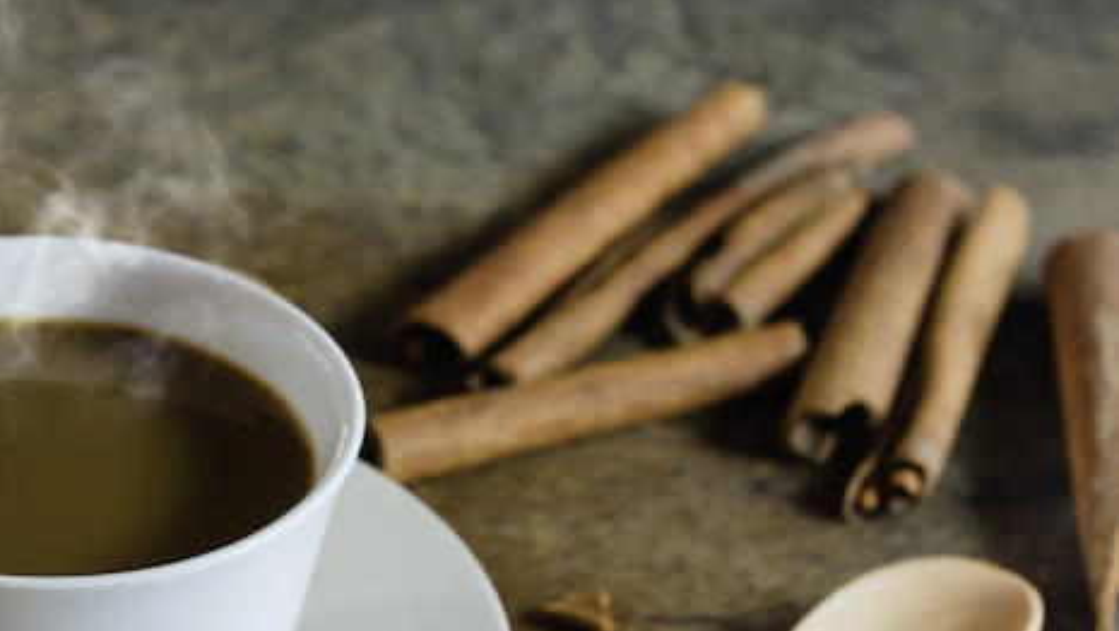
Can you see whether the black coffee or the cinnamon stick @ [682, 246] is farther from the camera?
[A] the cinnamon stick
[B] the black coffee
Answer: A
Tell me the distance between the cinnamon stick @ [682, 246] and the bundle of cinnamon sticks @ [720, 304].
[A] 2.1 cm
[B] 1.1 cm
Answer: A
